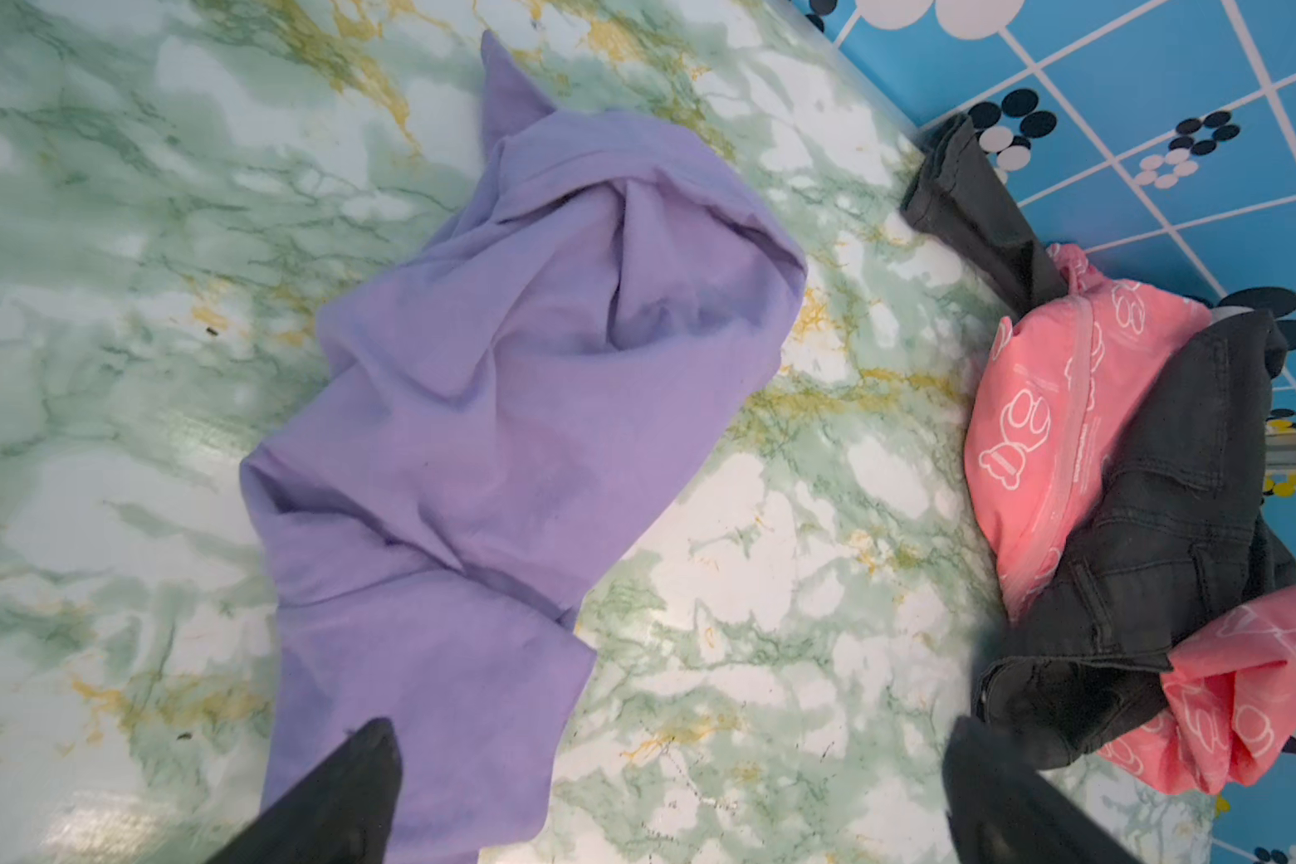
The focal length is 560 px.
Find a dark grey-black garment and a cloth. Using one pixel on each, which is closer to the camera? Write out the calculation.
Dark grey-black garment: at (1174, 551), depth ≈ 41.8 cm
Cloth: at (548, 364), depth ≈ 23.8 cm
Depths: 23.8 < 41.8
Closer to the camera: cloth
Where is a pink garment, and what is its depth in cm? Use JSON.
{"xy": [1268, 661], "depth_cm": 35.3}
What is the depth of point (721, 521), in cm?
34.2
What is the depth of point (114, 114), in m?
0.225
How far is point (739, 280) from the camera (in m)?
0.300
